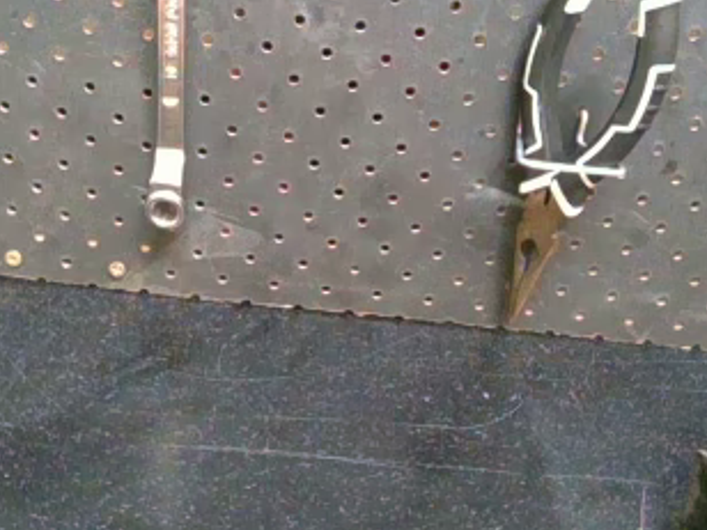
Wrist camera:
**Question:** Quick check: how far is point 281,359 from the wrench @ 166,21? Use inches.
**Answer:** 6.3

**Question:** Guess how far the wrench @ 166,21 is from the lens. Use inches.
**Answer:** 11.9

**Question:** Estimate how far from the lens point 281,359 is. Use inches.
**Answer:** 13.8

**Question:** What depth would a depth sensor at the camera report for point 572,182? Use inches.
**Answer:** 12.7

